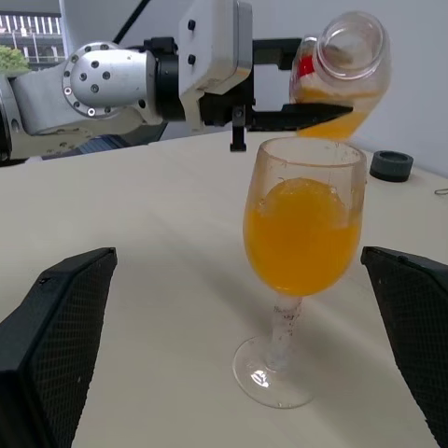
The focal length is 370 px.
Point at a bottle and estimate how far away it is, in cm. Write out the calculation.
Pixel: (341, 65)
Edge pixels: (291, 76), (389, 76)
Size in the image = 389 - 291 = 98 px
Real size ≈ 6.1 cm
Depth = focal length * real size / size in the image = 370 * 6.1 / 98 = 23.0 cm
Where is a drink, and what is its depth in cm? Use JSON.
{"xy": [301, 232], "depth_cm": 18.9}
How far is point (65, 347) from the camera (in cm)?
6.9
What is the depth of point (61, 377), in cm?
6.7
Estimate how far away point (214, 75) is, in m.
0.207
